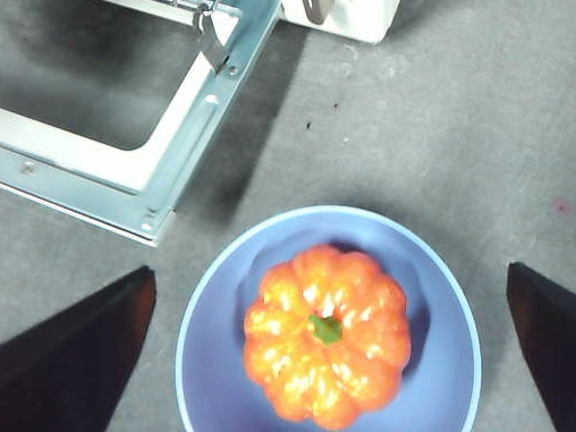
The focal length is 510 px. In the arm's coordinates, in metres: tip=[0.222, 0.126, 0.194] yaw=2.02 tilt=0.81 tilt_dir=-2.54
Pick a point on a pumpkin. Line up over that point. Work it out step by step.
Pumpkin: pixel (324, 347)
Where the gripper would land: (370, 330)
Error right in the image ~ -0.021 m
Error up in the image ~ -0.007 m
Image right, in the arm's axes = (cos(yaw), sin(yaw)) = (cos(2.02), sin(2.02)) = (-0.434, 0.901)
Image up, in the arm's axes = (-sin(yaw), cos(yaw)) = (-0.901, -0.434)
Move = error right * image right + error up * image up = -0.021 * (-0.434, 0.901) + (-0.007) * (-0.901, -0.434) = (0.015, -0.016) m
Goal = tip + move = (0.222, 0.126) + (0.015, -0.016) = (0.237, 0.110) m
Length of the move = sqrt(0.015**2 + (-0.016)**2) = 0.022 m
Lined up before moving (within 0.02 m)? 0.022 >= 0.02, so no
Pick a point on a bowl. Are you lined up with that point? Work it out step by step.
Bowl: pixel (435, 285)
Where the gripper would land: (370, 330)
Error right in the image ~ 0.031 m
Error up in the image ~ 0.022 m
Image right, in the arm's axes = (cos(yaw), sin(yaw)) = (cos(2.02), sin(2.02)) = (-0.434, 0.901)
Image up, in the arm's axes = (-sin(yaw), cos(yaw)) = (-0.901, -0.434)
Move = error right * image right + error up * image up = 0.031 * (-0.434, 0.901) + 0.022 * (-0.901, -0.434) = (-0.033, 0.018) m
Goal = tip + move = (0.222, 0.126) + (-0.033, 0.018) = (0.189, 0.144) m
Length of the move = sqrt((-0.033)**2 + 0.018**2) = 0.038 m
Lined up (within 0.02 m)? 0.038 >= 0.02, so no
